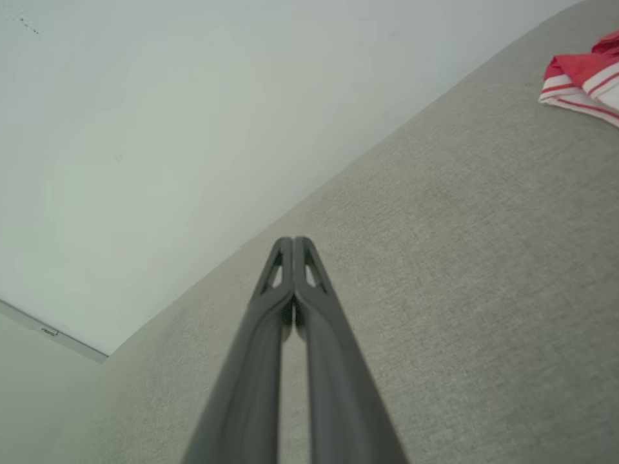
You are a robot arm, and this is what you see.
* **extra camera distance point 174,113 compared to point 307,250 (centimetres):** 50
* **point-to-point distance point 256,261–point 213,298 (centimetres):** 9
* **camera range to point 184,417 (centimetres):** 31
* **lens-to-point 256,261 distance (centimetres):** 44
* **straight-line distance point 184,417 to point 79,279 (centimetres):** 73
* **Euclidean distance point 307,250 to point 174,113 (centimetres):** 61
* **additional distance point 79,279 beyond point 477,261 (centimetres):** 61
